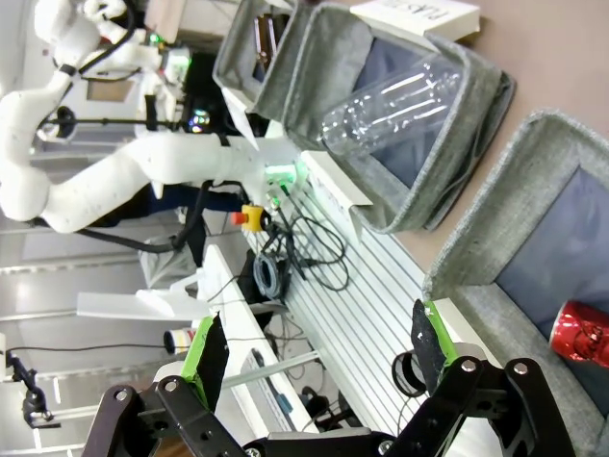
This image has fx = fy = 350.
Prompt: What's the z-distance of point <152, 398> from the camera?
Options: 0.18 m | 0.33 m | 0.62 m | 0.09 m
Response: 0.09 m

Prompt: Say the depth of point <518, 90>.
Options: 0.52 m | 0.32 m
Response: 0.32 m

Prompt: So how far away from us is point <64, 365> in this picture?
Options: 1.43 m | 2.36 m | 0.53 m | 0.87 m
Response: 2.36 m

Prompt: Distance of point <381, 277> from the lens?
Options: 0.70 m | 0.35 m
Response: 0.70 m

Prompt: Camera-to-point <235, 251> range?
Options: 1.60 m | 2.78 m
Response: 2.78 m

